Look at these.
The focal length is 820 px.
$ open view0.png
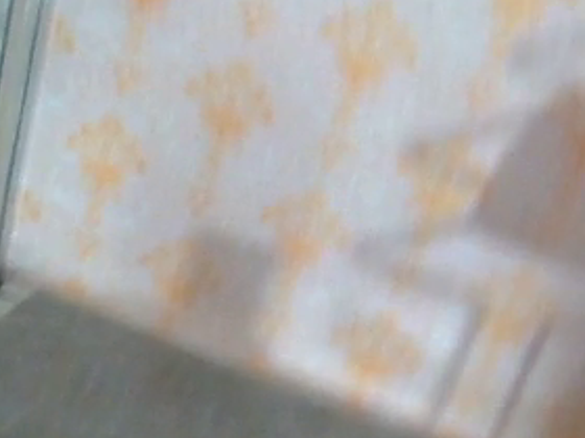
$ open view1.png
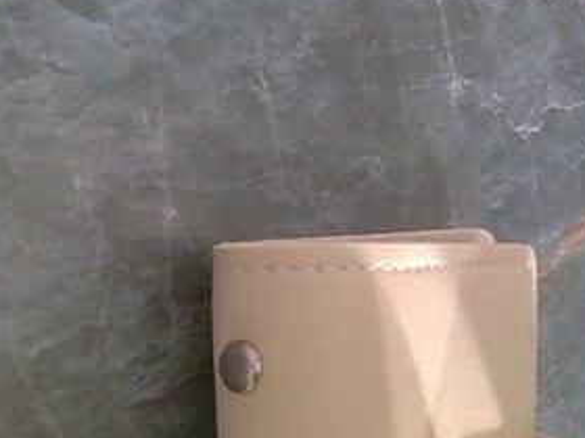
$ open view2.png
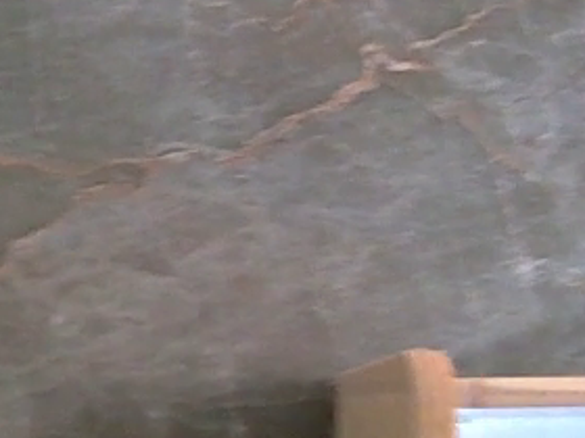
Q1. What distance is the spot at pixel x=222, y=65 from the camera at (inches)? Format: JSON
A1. {"answer_in": 5.6}

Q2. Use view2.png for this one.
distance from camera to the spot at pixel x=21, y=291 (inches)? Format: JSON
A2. {"answer_in": 4.6}

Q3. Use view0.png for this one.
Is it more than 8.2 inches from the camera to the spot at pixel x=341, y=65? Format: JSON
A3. {"answer": true}

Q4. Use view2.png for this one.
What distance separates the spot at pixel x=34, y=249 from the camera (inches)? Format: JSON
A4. {"answer_in": 4.7}

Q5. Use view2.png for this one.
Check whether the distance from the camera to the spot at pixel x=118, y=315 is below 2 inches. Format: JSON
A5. {"answer": false}

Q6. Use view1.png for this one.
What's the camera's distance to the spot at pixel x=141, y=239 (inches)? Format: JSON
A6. {"answer_in": 4.4}

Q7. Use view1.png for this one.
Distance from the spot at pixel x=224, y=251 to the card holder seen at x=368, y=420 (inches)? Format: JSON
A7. {"answer_in": 1.1}

